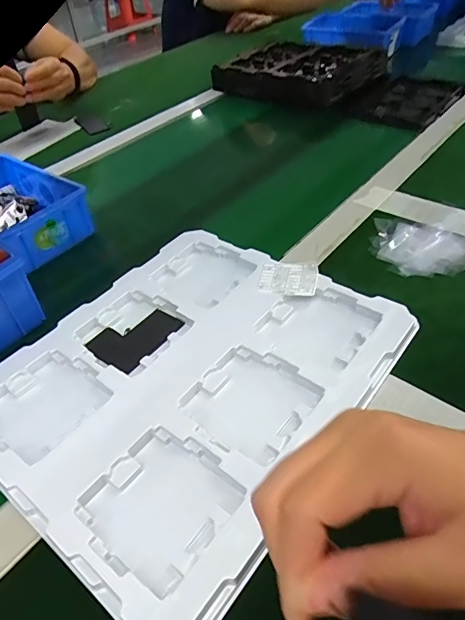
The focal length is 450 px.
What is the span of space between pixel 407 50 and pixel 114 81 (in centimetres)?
67.0

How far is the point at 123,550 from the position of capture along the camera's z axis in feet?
0.943

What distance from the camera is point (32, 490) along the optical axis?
0.313 metres

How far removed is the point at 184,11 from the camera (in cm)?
124.7

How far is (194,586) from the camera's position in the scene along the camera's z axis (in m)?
0.260

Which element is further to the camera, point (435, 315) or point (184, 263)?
point (184, 263)

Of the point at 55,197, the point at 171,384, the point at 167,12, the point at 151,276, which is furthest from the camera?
the point at 167,12

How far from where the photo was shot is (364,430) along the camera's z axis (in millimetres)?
162

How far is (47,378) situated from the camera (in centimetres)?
40.2

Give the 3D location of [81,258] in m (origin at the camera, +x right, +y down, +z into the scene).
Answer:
(-0.202, -0.069, 0.601)

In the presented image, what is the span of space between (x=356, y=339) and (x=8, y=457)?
0.294m

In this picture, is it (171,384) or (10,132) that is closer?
(171,384)

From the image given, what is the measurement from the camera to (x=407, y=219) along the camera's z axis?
21.09 inches

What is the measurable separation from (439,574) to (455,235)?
1.426 feet

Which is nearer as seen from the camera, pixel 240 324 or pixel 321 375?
pixel 321 375

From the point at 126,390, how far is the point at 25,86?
643 millimetres

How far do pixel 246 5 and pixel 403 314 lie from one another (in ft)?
3.068

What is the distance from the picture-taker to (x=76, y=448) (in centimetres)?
33.8

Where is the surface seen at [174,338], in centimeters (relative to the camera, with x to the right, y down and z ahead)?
(-5.5, 2.6, 41.9)

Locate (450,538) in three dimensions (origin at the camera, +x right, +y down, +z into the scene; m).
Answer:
(0.072, 0.075, 0.147)

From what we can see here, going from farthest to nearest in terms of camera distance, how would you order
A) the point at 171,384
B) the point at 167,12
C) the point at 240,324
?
the point at 167,12 → the point at 240,324 → the point at 171,384

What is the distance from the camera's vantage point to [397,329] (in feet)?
1.292

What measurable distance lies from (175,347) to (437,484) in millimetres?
282
